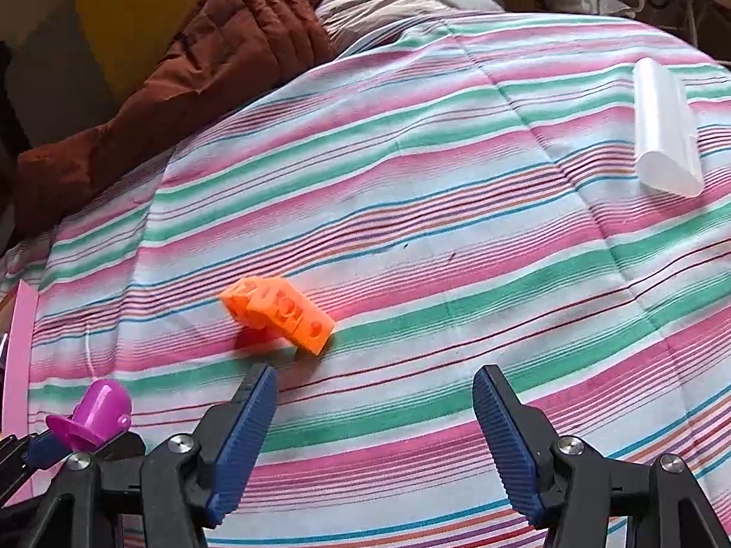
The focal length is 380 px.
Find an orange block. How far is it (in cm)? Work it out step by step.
Position in the image: (256, 302)
Endpoints: (270, 325), (289, 282)
Apparent size = √((289 − 270)² + (325 − 282)²) = 47 px
Actual size ≈ 2.2 cm
Distance from the camera = focal length × actual size / apparent size = 380 × 2.2 / 47 = 17.8 cm
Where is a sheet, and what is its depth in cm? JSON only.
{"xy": [442, 184], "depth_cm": 23.4}
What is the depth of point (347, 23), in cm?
42.0
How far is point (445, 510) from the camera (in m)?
0.13
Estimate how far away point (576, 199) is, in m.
0.20
